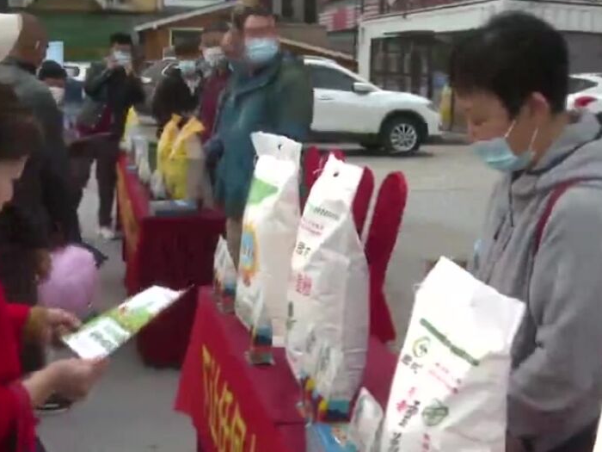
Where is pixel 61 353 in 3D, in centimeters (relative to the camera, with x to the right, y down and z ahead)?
(-97, 51, 408)

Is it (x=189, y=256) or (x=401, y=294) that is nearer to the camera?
(x=189, y=256)

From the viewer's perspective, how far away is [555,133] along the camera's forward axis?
166 cm

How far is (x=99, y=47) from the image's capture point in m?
27.9

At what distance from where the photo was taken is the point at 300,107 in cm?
419

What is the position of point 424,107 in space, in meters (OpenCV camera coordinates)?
(1.70, -1.63, 14.02)

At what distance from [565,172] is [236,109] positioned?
2874 mm

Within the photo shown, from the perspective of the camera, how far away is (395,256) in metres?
6.78

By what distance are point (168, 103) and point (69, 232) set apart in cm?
177

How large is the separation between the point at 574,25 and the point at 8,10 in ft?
53.4

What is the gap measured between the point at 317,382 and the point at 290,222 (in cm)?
47

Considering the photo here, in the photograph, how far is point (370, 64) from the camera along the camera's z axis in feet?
73.8

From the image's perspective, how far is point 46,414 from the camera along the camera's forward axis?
3.81 meters

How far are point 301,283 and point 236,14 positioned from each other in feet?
9.72

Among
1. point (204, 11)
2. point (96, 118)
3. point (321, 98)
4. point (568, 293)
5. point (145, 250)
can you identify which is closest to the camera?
point (568, 293)

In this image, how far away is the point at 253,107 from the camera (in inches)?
167

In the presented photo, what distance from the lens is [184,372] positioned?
2.87 meters

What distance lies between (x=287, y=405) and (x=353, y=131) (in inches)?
468

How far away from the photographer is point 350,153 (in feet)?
46.5

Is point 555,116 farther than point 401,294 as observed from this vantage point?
No

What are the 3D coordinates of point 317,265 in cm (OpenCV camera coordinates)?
(3, 7, 180)

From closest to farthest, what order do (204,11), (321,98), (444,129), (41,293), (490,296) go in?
(490,296) → (41,293) → (321,98) → (444,129) → (204,11)

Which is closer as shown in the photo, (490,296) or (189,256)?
(490,296)
